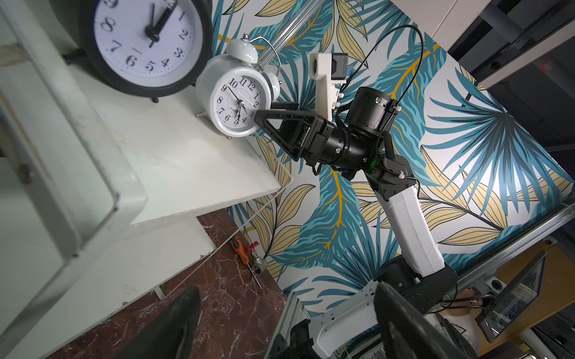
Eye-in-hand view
Question: gripper to the clock @ (144,42): go left or go right?
Answer: left

Question: Would you say the end effector should go up or down, in its camera view, to point directly at the clock @ (144,42)?
Answer: up

Question: would 20 cm of forward travel leave the gripper short of the clock @ (144,42)
Answer yes or no.
Answer: no

